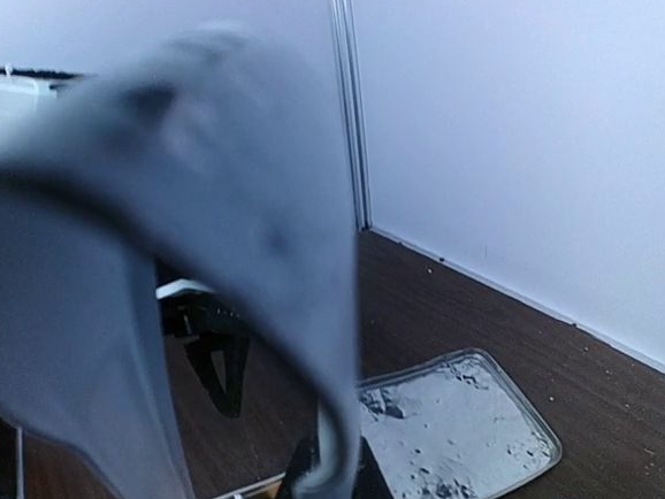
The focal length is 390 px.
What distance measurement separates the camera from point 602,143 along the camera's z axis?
382 millimetres

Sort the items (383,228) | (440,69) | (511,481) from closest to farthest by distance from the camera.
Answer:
(511,481)
(440,69)
(383,228)

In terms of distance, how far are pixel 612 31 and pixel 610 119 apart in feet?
0.344

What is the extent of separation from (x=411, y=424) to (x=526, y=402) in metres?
0.129

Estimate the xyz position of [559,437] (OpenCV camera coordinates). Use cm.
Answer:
(23.5, 19.5, 32.4)

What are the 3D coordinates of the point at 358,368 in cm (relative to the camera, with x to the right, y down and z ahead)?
(3.2, 14.6, 46.4)

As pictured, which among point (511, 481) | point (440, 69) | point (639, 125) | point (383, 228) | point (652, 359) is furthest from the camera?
point (383, 228)

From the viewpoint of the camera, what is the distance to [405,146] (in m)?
0.672

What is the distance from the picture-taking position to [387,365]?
464 mm

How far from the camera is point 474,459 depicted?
32.5cm

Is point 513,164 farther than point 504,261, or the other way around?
point 504,261

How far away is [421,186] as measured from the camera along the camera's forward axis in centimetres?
67.3

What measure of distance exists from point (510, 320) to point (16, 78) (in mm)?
606

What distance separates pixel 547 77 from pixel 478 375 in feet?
1.245

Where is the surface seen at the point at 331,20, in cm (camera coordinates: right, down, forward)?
(0.0, -43.8, 65.8)

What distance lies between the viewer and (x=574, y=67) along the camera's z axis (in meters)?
0.375

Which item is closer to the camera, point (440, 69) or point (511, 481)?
point (511, 481)

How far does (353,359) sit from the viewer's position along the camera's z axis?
1.572 feet

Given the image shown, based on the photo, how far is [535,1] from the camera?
1.237ft

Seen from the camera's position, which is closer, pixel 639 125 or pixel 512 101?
pixel 639 125

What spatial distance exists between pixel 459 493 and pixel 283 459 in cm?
17.6

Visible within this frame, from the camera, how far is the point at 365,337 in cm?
51.3

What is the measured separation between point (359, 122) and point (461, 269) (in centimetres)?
34.8
